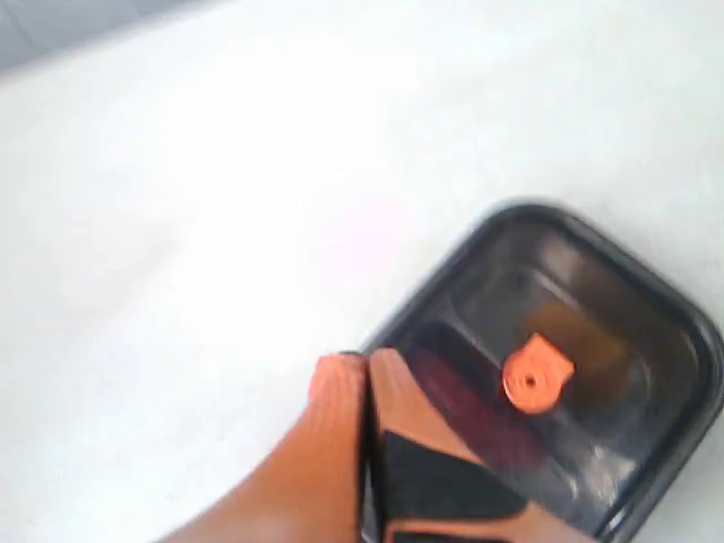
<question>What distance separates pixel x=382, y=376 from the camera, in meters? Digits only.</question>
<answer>0.102</answer>
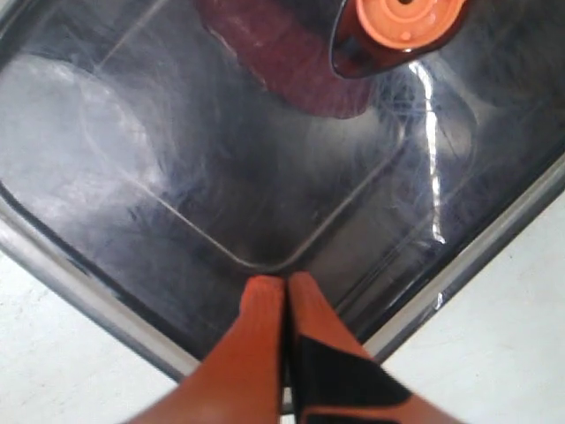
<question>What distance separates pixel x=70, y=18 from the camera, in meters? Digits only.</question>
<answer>0.178</answer>
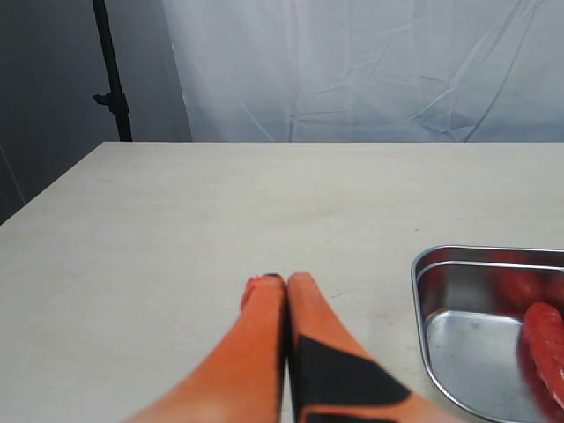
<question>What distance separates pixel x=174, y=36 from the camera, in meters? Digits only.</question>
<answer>0.716</answer>
